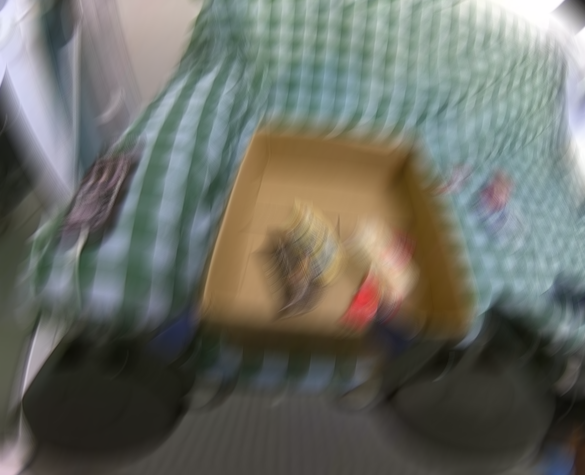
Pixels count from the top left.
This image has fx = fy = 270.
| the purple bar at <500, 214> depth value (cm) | 44.4 |
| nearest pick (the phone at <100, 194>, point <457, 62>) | phone at <100, 194> |
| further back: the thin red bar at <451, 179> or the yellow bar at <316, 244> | thin red bar |
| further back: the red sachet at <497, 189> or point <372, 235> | red sachet at <497, 189> |
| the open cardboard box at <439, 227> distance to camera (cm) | 31.4 |
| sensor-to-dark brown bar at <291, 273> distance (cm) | 34.4 |
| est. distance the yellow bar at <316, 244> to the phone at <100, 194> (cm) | 27.9 |
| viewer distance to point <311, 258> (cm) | 37.4 |
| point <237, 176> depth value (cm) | 33.0 |
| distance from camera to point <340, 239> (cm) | 39.9 |
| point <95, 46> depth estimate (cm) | 42.8 |
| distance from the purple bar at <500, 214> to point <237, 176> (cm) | 53.4 |
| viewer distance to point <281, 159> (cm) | 47.0 |
